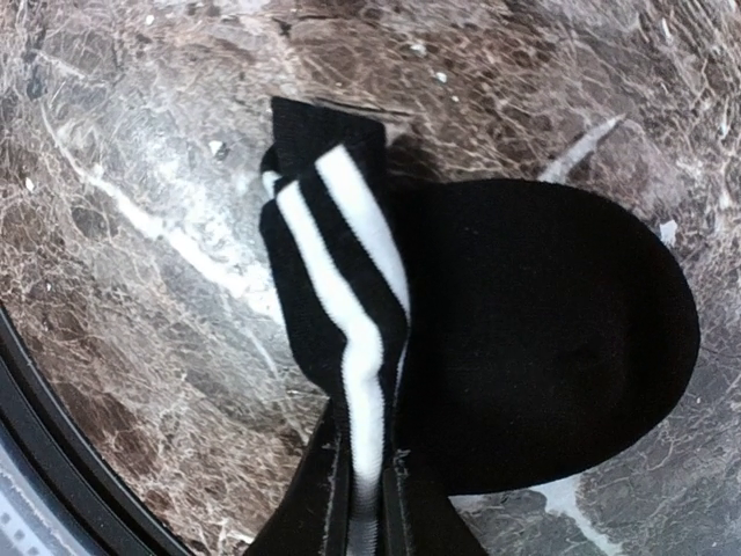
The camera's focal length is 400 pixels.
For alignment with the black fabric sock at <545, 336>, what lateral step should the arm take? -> 4.2 centimeters to the right
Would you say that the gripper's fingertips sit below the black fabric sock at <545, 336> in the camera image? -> yes
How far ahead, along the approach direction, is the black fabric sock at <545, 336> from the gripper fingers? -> about 1.3 centimeters
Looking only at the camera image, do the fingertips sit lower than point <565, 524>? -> no
